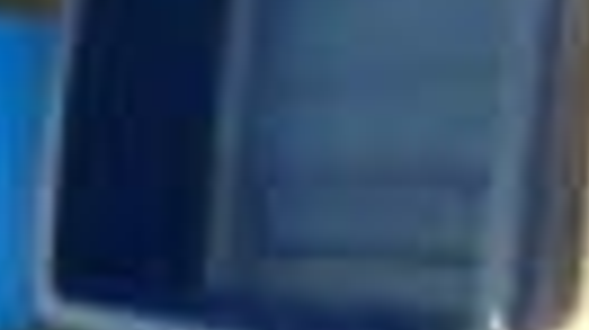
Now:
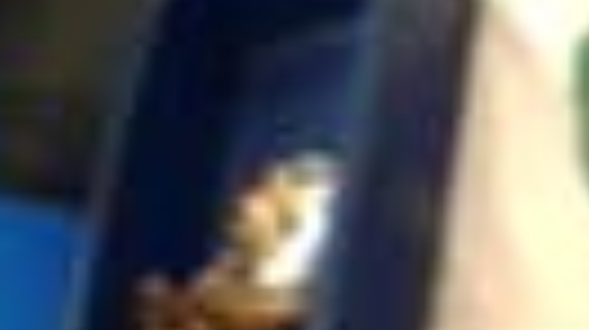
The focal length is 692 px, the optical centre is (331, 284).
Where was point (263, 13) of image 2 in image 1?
out of view
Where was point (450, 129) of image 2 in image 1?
out of view
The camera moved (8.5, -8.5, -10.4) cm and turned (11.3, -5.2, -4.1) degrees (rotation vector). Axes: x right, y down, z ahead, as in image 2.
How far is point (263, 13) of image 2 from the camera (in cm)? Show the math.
Same point in image 1: out of view, so can't triangulate
Depth ≈ 48.8 cm
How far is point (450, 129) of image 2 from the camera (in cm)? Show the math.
Same point in image 1: out of view, so can't triangulate
Depth ≈ 36.0 cm
